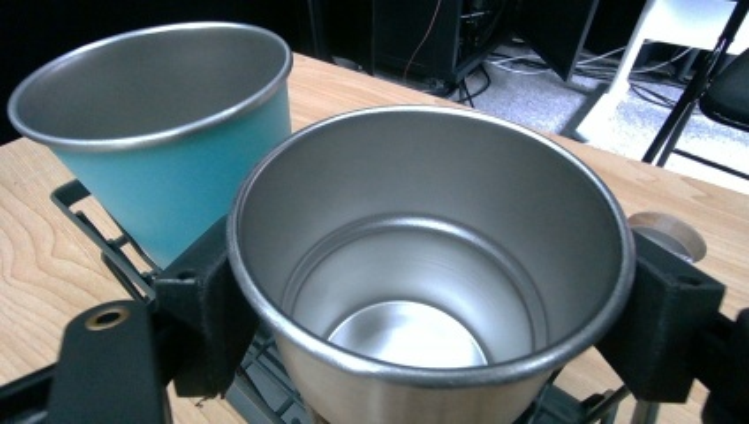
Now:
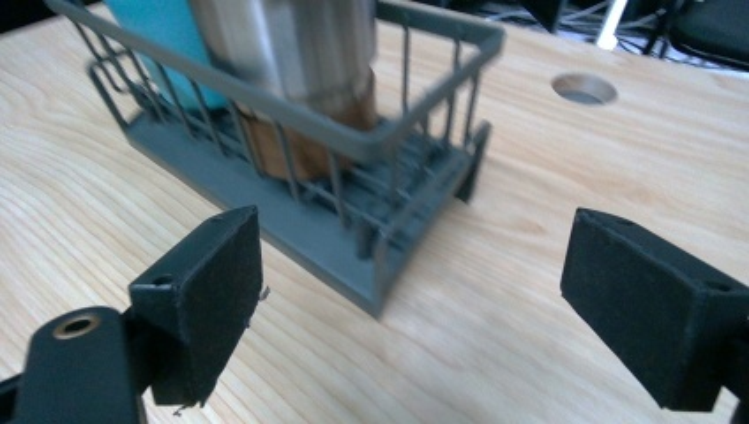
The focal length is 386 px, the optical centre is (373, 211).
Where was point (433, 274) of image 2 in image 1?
out of view
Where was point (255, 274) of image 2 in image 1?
on the gripper
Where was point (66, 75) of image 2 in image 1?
hidden
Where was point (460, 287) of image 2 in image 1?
out of view
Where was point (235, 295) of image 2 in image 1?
on the gripper
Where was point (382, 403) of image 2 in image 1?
out of view
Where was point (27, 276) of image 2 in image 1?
out of view
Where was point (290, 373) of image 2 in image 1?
out of view
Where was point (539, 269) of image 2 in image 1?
out of view
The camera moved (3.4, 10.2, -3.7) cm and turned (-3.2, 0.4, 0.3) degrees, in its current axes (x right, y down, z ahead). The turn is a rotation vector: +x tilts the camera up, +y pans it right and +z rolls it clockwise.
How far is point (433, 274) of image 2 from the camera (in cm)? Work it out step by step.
Same point in image 1: out of view, so can't triangulate
Depth: about 19.8 cm
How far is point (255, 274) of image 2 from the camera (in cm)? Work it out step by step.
Same point in image 1: it moves with the camera, so can't triangulate
Depth: about 8.8 cm
